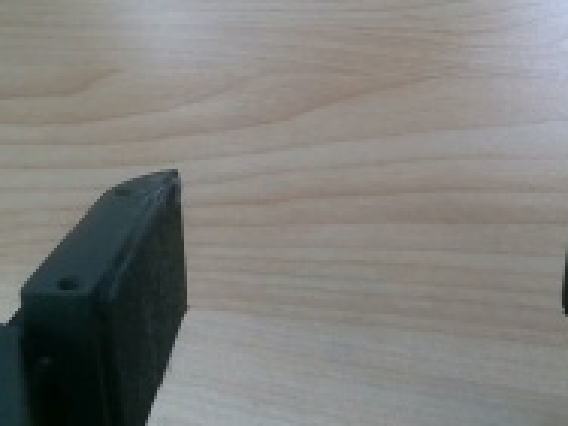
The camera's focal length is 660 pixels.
1. Of the spot at <466, 421> and the spot at <376, 25>, which has the smaller depth?
Between the spot at <466, 421> and the spot at <376, 25>, the one that comes first in depth is the spot at <466, 421>.
2. Camera-to-spot at <13, 98> range? Roughly is fine.
The spot at <13, 98> is at a depth of 9 in.
3. So how far away from us is the spot at <89, 400> in this picture? Roughly is fine.
Relative to the camera, the spot at <89, 400> sits at a depth of 3 in.
4. Give me the range from the camera to the spot at <49, 379>. Roughly is fine.
From the look of it, the spot at <49, 379> is 3 in from the camera.
5. Please determine whether the spot at <336, 152> is closer to the camera than the spot at <336, 358>. Return a boolean.
False
6. Next, the distance between the spot at <13, 98> and the spot at <49, 379>. Roughly is fine.
The spot at <13, 98> and the spot at <49, 379> are 7 in apart.
